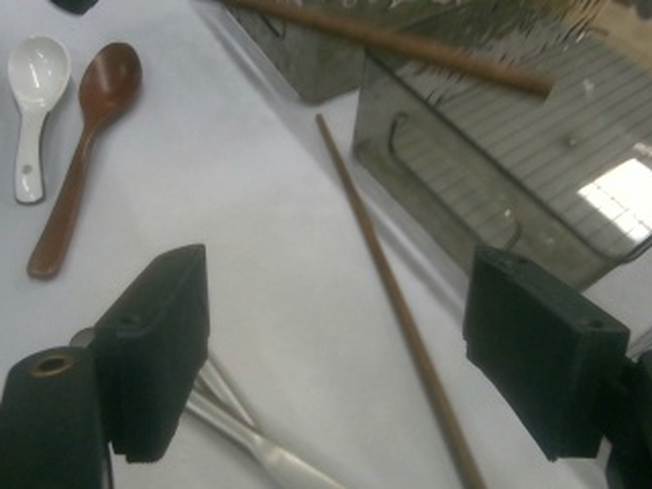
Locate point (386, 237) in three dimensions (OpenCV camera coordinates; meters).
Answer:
(0.034, -0.004, 0.257)

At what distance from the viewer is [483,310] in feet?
0.317

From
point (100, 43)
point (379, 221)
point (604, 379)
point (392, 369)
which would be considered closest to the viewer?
point (604, 379)

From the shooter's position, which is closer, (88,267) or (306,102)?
(88,267)

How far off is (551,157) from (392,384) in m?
0.184

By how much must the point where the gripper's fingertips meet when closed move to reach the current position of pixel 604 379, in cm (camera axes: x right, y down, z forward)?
(4.3, 1.3, -3.9)

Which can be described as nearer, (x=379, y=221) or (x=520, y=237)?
(x=520, y=237)

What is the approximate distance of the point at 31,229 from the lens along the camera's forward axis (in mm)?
244

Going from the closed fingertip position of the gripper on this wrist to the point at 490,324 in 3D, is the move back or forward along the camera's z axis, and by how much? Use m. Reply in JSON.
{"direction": "back", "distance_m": 0.018}

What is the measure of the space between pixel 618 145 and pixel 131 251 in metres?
0.314

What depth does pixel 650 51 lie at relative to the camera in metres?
0.344

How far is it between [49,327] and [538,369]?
224 millimetres

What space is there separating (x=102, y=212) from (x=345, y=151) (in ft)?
0.505

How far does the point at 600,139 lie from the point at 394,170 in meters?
0.154

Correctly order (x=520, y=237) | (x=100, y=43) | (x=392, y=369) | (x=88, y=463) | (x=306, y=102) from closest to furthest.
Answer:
1. (x=88, y=463)
2. (x=520, y=237)
3. (x=392, y=369)
4. (x=306, y=102)
5. (x=100, y=43)

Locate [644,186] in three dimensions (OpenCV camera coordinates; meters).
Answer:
(0.196, -0.036, 0.285)

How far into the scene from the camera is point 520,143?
0.975 ft

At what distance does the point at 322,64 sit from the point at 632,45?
246 mm

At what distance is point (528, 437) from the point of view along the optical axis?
0.206m

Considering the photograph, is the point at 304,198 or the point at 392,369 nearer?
the point at 392,369

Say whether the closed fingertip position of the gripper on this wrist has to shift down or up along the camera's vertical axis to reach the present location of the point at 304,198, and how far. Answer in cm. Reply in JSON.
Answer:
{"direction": "up", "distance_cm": 3.6}

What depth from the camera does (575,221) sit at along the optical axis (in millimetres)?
268

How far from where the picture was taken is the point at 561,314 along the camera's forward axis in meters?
0.076

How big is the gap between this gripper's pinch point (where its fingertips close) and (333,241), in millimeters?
141

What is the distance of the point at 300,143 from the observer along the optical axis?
28.9cm

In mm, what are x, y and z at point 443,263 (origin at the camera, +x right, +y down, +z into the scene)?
(64, 11, 250)

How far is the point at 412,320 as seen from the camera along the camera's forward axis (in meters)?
0.229
